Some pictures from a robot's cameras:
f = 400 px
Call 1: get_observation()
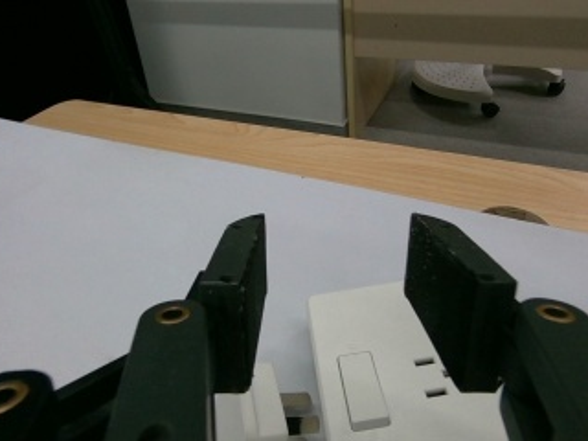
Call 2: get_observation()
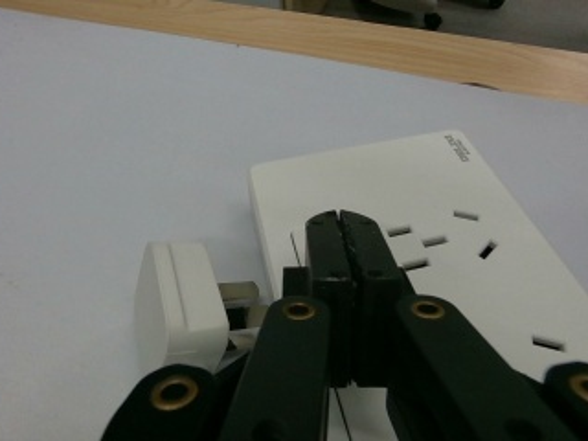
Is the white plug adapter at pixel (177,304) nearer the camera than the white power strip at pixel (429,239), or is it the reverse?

The white plug adapter

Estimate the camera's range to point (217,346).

Approx. 0.100m

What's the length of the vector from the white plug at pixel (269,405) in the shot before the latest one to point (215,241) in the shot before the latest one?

Approx. 0.135m

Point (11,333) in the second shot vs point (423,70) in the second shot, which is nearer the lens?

Point (11,333) in the second shot

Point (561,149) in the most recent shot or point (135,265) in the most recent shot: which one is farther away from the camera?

Point (561,149) in the most recent shot

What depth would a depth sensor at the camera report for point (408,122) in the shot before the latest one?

Approx. 1.624m

